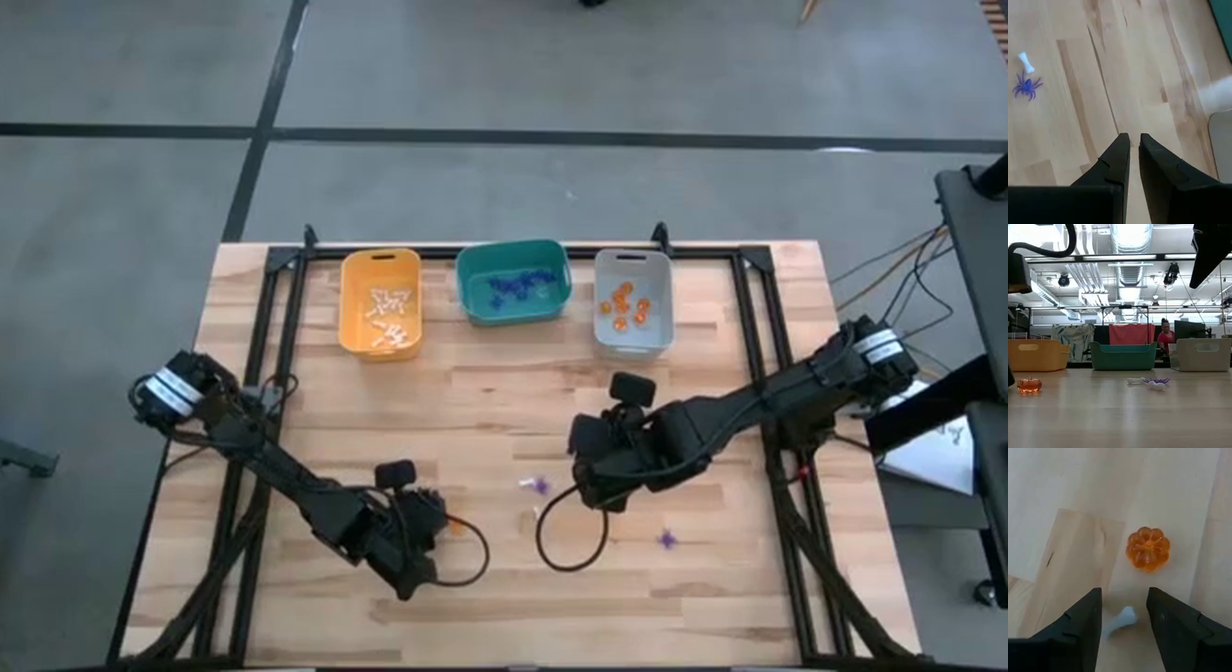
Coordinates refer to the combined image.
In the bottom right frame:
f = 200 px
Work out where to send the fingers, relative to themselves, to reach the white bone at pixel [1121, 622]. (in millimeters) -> left 3 mm, down 12 mm and back 6 mm
